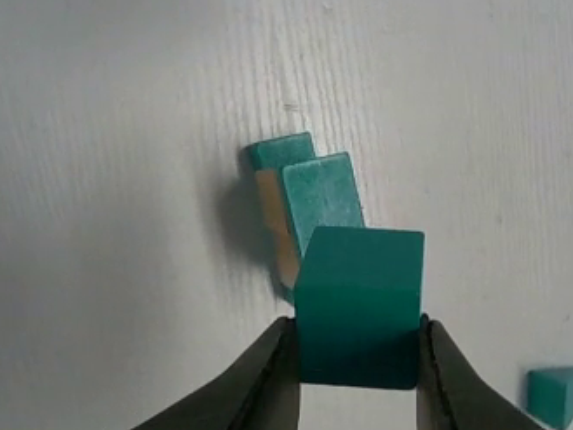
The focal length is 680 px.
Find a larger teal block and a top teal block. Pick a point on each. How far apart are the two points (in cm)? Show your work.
Larger teal block: pixel (316, 187), depth ≈ 23.7 cm
Top teal block: pixel (289, 143), depth ≈ 29.3 cm
Offset in the image plane ≈ 3.0 cm
Depth offset = 29.3 - 23.7 = 5.6 cm
Straight-line distance = √(offset in the image plane² + depth offset²) = √(3.0² + 5.6²) = 6.4 cm
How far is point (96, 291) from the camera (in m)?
0.294
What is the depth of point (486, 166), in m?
0.352
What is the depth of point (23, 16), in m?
0.274
